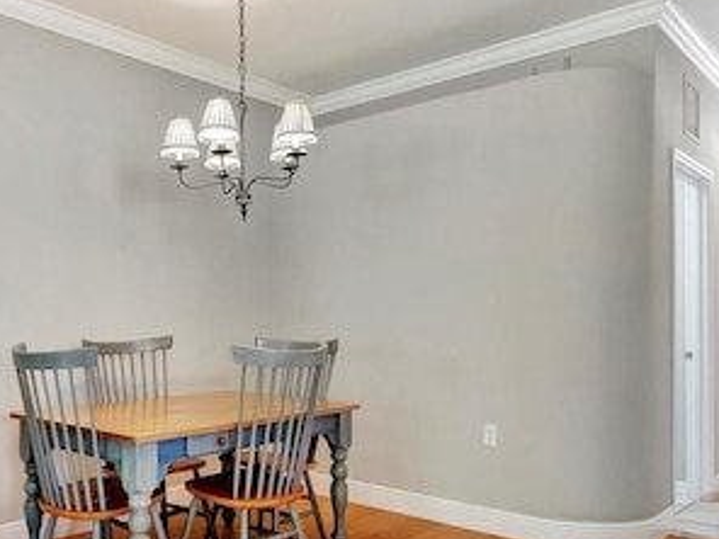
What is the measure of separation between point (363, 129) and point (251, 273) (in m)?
1.21

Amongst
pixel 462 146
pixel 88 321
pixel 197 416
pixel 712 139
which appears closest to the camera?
pixel 197 416

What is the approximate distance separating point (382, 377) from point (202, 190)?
65.4 inches

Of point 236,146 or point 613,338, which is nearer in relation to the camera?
point 236,146

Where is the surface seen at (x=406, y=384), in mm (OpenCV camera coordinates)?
(255, 722, 4400)

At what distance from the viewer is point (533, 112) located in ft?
13.4

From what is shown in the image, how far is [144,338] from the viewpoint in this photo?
3929mm

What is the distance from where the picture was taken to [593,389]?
3896 millimetres

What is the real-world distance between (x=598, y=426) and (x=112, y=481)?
2.48 m

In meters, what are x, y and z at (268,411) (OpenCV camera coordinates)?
(-0.39, 0.59, 2.83)

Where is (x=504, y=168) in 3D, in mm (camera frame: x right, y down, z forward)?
(742, -534, 4156)

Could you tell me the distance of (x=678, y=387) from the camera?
15.6 ft

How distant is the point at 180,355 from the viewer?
420 cm

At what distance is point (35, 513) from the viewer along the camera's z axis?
2.71 metres

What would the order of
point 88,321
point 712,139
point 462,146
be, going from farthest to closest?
1. point 712,139
2. point 462,146
3. point 88,321

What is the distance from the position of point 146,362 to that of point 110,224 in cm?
83

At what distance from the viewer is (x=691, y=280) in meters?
5.06

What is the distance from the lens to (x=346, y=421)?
3430 mm

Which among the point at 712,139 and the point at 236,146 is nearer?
the point at 236,146

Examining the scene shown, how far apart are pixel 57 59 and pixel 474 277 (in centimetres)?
261

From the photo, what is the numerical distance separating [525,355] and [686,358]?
5.21 feet

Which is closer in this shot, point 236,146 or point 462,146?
point 236,146

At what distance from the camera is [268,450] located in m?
2.80
